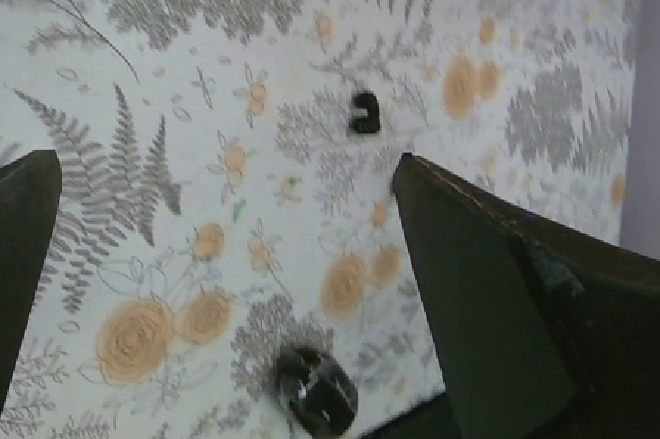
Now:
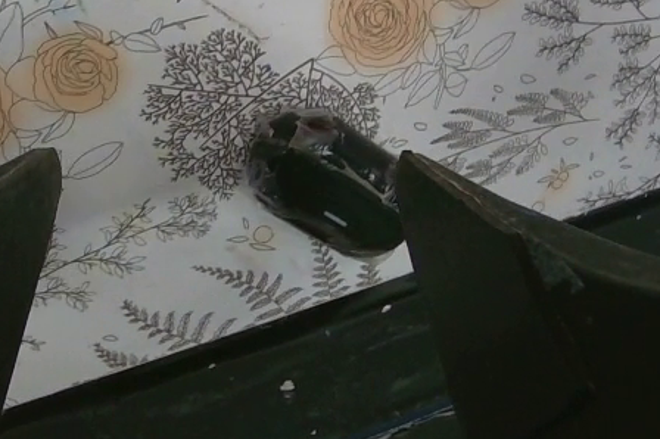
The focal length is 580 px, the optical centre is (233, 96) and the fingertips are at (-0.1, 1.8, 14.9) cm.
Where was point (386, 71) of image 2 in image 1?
[340, 321]
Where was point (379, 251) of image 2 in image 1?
[337, 434]
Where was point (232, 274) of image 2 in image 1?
out of view
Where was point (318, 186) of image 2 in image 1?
[324, 395]
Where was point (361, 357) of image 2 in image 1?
out of view
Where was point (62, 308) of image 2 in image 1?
out of view
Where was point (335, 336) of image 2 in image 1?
out of view
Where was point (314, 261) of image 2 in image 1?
out of view
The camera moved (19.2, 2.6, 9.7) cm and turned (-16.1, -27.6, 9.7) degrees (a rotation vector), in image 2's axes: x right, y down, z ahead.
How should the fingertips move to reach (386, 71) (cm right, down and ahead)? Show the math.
Same point in image 1: (340, 321)
Lens distortion: small
Without the rotation = (340, 321) rotated by (16.1, 27.6, -9.7) degrees = (698, 127)
Shift in x = 698 − 386 = 312 px
Pixels from centre = 698 − 233 = 465 px
Depth = (focal length × move right − pixels from centre × move ahead) / shift = (580 × 19.2 − 465 × 9.7) / 312 = (11136 − 4510.5) / 312 = 6625.5 / 312 = 21.2 cm
Right of the camera = (x − centre x) × depth / focal length = (386 − 233) × 21.2 / 580 = 5.6 cm
Down from the camera = (y − centre y) × depth / focal length = (71 − 96) × 21.2 / 580 = -0.9 cm
From the fingertips = (right, down, depth) − fingertips = (5.6, -0.9, 21.2) − (-0.1, 1.8, 14.9) = (5.7, -2.7, 6.3) cm
Is that point where the fingertips would close? no
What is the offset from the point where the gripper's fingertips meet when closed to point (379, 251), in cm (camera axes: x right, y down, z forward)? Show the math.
Same point in image 1: (337, 434)
Lens distortion: small
Without the rotation = (337, 434) rotated by (16.1, 27.6, -9.7) degrees = (700, 245)
Shift in x = 700 − 379 = 321 px
Pixels from centre = 700 − 233 = 467 px
Depth = (focal length × move right − pixels from centre × move ahead) / shift = (580 × 19.2 − 467 × 9.7) / 321 = (11136 − 4529.9) / 321 = 6606.1 / 321 = 20.6 cm
Right of the camera = (x − centre x) × depth / focal length = (379 − 233) × 20.6 / 580 = 5.2 cm
Down from the camera = (y − centre y) × depth / focal length = (251 − 96) × 20.6 / 580 = 5.5 cm
From the fingertips = (right, down, depth) − fingertips = (5.2, 5.5, 20.6) − (-0.1, 1.8, 14.9) = (5.3, 3.7, 5.7) cm
Is that point where the fingertips would close? no
